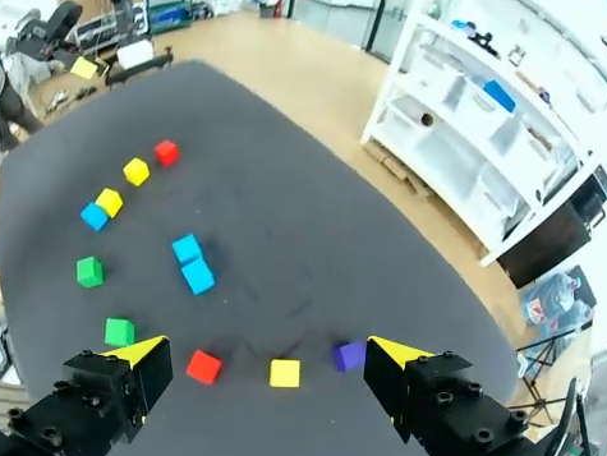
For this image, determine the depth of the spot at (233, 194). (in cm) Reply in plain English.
Along the camera's viewing axis, the spot at (233, 194) is 42.4 cm out.

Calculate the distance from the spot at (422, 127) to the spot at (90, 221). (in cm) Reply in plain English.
As the crow flies, the spot at (422, 127) to the spot at (90, 221) is 149.4 cm.

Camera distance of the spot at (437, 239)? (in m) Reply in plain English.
The spot at (437, 239) sits 1.418 m from the camera.

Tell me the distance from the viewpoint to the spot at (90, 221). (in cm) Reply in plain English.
The range from the camera to the spot at (90, 221) is 32.0 cm.

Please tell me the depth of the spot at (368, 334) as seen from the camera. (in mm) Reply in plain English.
The depth of the spot at (368, 334) is 343 mm.

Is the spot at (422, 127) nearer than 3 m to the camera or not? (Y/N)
Y

